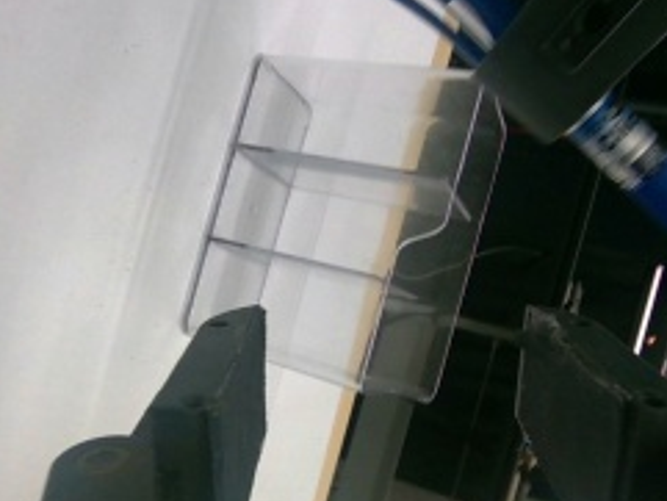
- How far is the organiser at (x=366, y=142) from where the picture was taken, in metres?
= 0.233
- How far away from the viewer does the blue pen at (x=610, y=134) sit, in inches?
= 5.0
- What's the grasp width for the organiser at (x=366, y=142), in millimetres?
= 116
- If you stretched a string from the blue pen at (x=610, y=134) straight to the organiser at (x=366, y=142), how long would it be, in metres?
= 0.119
